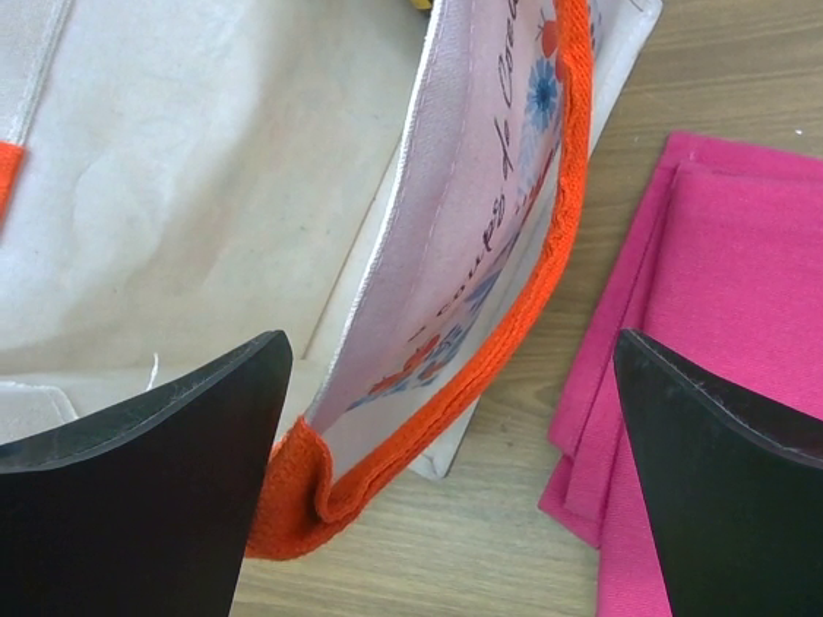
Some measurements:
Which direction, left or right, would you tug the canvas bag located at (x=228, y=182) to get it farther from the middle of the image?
Left.

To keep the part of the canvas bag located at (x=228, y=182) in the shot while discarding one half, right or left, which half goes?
Right.

